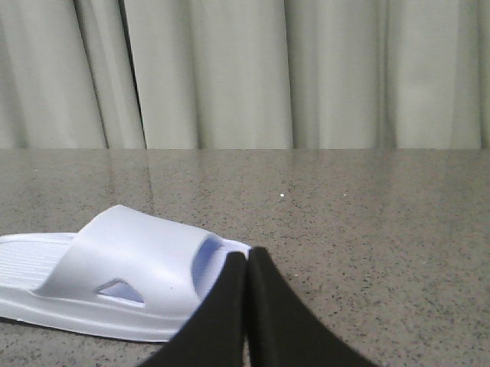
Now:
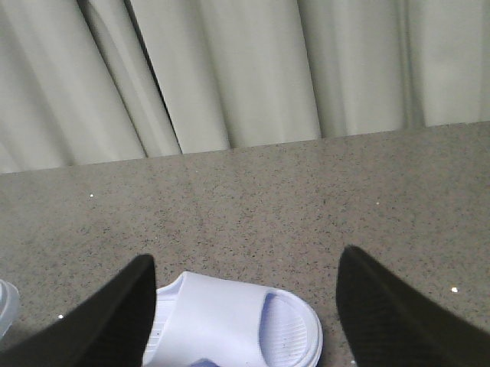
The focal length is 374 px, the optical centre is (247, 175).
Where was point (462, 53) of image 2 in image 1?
[436, 78]
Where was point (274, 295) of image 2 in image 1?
[220, 245]
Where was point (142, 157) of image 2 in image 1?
[102, 147]
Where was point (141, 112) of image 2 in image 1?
[111, 98]
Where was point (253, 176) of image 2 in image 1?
[217, 168]
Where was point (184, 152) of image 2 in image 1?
[149, 147]
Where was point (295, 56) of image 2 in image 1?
[276, 59]
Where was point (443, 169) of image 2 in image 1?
[413, 176]
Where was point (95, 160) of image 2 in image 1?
[51, 146]
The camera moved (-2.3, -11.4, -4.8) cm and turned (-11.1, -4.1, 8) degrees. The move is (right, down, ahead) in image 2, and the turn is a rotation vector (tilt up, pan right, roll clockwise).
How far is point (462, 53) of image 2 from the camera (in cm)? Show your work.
Same point in image 1: (436, 78)
Lens distortion: small
With the camera's turn undone = (436, 78) rotated by (11.1, 4.1, -8) degrees = (466, -42)
Shift in y = -42 - 53 = -95 px
Pixels from centre = -42 - 175 = -217 px
Depth = (focal length * move down - pixels from centre * move ahead) / shift = (374 * (-11.4) - (-217) * (-4.8)) / (-95) = (-4263.6 - 1041.6) / (-95) = -5305.2 / (-95) = 55.8 cm
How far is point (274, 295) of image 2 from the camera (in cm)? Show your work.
Same point in image 1: (220, 245)
Lens distortion: small
With the camera's turn undone = (220, 245) rotated by (11.1, 4.1, -8) degrees = (252, 173)
Shift in y = 173 - 295 = -122 px
Pixels from centre = 173 - 175 = -2 px
Depth = (focal length * move down - pixels from centre * move ahead) / shift = (374 * (-11.4) - (-2) * (-4.8)) / (-122) = (-4263.6 - 9.6) / (-122) = -4273.2 / (-122) = 35.0 cm
